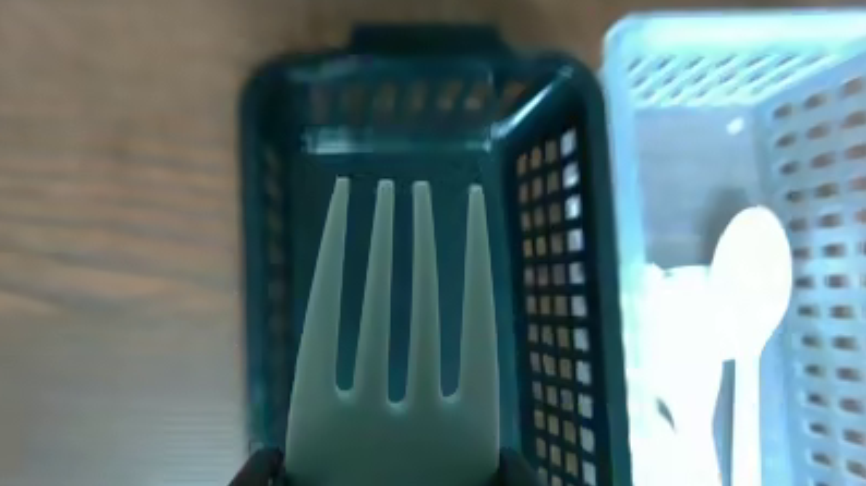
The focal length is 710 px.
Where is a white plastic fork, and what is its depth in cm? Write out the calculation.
Position in the image: (389, 463)
Opposite edges: (293, 401), (498, 412)
Apparent size = √((498 - 293)² + (412 - 401)²) = 205 px
Real size ≈ 2.5 cm
Distance = focal length × real size / apparent size = 710 × 2.5 / 205 = 8.7 cm
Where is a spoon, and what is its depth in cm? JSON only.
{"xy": [753, 280], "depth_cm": 32.4}
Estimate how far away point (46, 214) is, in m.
0.309
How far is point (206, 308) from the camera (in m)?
0.313
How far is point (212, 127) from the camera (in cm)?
31.9
